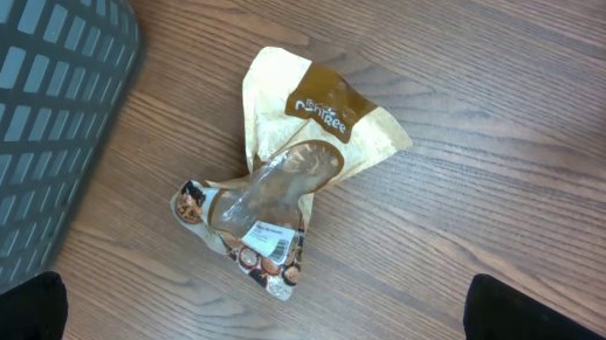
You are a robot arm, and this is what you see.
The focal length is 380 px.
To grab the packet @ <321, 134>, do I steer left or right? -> Right.
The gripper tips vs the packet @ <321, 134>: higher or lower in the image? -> Lower.
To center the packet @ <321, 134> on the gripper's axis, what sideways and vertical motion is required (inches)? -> Right 2.0 in / down 2.0 in.
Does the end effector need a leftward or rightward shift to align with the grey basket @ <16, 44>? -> Left.
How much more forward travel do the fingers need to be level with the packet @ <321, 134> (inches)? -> About 9.1 in.
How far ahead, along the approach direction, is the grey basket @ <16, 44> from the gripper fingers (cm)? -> About 17.4 cm.
